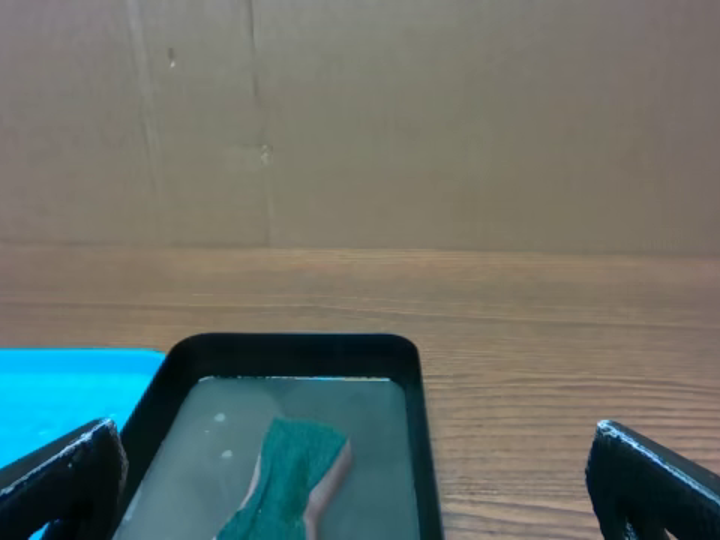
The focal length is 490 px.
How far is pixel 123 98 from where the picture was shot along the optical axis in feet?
1.919

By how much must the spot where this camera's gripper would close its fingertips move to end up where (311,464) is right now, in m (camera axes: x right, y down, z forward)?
(-0.027, 0.078, 0.187)

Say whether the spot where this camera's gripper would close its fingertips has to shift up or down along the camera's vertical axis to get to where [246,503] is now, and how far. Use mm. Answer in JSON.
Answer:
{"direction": "down", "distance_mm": 93}

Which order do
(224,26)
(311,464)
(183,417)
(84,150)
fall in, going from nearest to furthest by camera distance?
(311,464), (183,417), (224,26), (84,150)

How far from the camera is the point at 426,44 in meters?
0.532

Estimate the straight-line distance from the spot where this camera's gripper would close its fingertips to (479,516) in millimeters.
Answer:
229

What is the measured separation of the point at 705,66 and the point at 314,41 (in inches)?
16.58

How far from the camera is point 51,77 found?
581mm

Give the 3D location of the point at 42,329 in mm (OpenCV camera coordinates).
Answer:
(-312, 58, 471)

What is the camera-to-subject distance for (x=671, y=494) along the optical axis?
0.235 feet

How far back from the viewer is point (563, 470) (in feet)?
1.025

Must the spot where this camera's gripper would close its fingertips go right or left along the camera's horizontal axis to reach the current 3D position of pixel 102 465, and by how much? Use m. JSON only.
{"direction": "left", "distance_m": 0.045}

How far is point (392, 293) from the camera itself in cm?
52.6

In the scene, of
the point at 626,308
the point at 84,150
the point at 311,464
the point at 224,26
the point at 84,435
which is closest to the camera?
the point at 84,435

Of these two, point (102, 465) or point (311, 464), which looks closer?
point (102, 465)

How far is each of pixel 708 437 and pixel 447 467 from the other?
0.184 meters

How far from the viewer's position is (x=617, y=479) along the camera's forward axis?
8.6 centimetres

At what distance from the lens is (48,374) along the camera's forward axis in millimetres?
403

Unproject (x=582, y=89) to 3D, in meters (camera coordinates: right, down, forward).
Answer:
(0.246, -0.200, 0.537)

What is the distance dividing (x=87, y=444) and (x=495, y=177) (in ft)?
1.854

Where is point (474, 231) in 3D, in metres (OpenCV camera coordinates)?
(0.145, -0.048, 0.619)

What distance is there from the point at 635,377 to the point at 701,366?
0.204 ft

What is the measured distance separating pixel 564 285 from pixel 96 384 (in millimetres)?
467

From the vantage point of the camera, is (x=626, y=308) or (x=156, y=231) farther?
(x=156, y=231)

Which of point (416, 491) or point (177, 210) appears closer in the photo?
point (416, 491)

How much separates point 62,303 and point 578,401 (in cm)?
51.1

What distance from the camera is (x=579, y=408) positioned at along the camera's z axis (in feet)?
1.186
